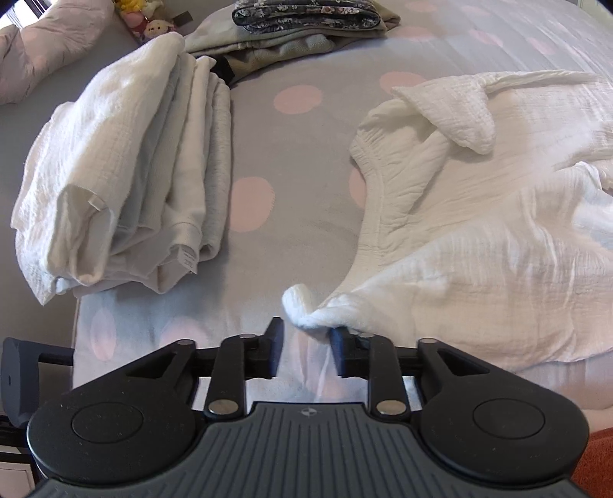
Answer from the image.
the polka-dot bedsheet at [295, 161] observed depth = 324 mm
point [120, 257] camera depth = 239 mm
further back: point [100, 221] or point [206, 188] = point [206, 188]
farther of point [239, 288] and point [240, 149] = point [240, 149]
depth to point [451, 149] = 269 mm
point [512, 69] camera depth = 306 mm
